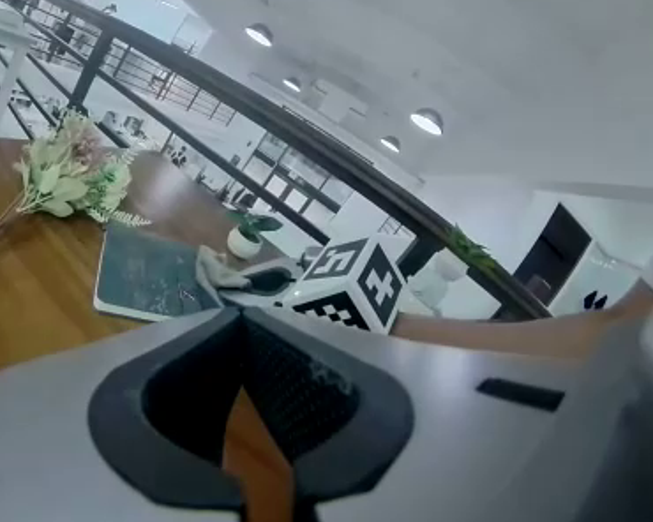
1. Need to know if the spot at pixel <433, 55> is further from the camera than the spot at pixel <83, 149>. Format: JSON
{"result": true}
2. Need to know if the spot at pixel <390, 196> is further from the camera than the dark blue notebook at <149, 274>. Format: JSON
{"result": true}
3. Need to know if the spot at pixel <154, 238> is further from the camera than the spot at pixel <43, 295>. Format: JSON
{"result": true}
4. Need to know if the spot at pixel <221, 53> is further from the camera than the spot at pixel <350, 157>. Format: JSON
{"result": true}
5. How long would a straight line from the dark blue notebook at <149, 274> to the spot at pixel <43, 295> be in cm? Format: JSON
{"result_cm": 11.9}
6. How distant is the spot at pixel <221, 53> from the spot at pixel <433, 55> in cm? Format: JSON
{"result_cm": 410.3}
